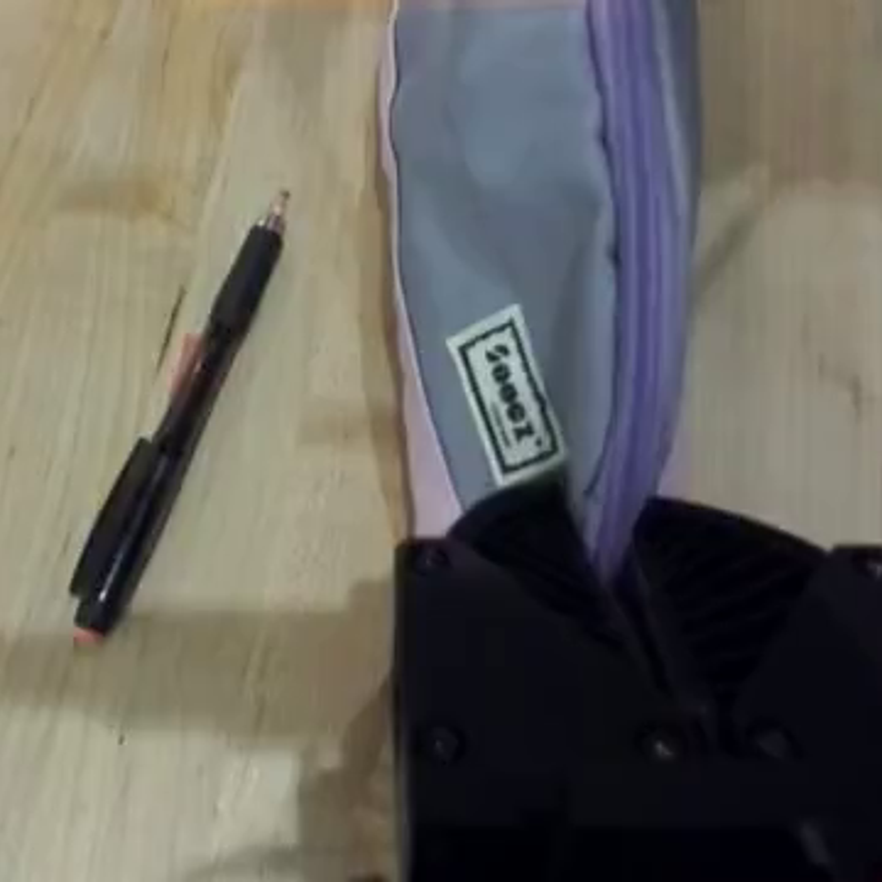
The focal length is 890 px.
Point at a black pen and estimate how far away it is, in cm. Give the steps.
Position in the image: (172, 434)
Edge pixels: (81, 627), (286, 195)
Size in the image = √((286 − 81)² + (627 − 195)²) = 478 px
True size ≈ 14.5 cm
Distance from the camera = focal length × true size / size in the image = 890 × 14.5 / 478 = 27.0 cm
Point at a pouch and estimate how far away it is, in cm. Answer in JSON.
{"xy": [523, 270], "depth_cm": 19.9}
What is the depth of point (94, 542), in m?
0.24
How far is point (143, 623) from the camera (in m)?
0.24
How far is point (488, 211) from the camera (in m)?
0.20
